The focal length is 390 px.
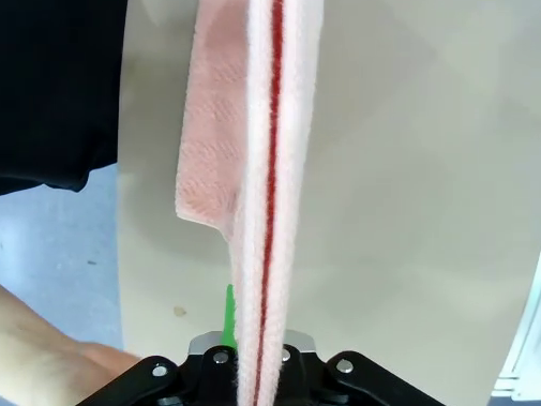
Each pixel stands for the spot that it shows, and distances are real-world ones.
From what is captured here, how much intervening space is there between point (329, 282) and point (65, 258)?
1557mm

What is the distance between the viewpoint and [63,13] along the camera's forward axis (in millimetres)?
391

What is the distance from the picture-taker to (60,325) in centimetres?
173.9

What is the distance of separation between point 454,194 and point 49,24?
0.539 metres

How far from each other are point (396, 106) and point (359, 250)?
0.186 metres

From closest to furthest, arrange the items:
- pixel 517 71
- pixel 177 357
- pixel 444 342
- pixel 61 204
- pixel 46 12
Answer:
pixel 46 12
pixel 517 71
pixel 444 342
pixel 177 357
pixel 61 204

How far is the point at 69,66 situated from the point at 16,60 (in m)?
0.084

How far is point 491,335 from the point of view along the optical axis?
47.5 cm

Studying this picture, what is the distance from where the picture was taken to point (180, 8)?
470 millimetres

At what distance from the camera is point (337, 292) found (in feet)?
1.654

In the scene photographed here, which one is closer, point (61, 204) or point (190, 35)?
point (190, 35)

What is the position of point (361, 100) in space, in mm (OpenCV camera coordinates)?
(111, -124, 453)

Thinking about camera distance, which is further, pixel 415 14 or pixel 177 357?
pixel 177 357

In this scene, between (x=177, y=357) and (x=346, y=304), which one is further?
(x=177, y=357)

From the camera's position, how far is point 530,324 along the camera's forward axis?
60.0cm

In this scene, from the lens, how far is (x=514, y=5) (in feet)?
1.275

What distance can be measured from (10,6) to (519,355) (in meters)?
0.970

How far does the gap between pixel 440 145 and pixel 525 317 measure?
0.424 meters

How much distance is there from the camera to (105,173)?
59.81 inches

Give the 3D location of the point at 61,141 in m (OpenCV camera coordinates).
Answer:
(-0.275, -0.081, 0.459)

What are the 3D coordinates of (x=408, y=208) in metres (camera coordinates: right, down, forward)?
(0.173, 0.007, 0.467)

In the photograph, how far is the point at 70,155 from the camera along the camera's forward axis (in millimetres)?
489

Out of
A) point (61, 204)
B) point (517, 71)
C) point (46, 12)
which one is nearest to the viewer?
point (46, 12)
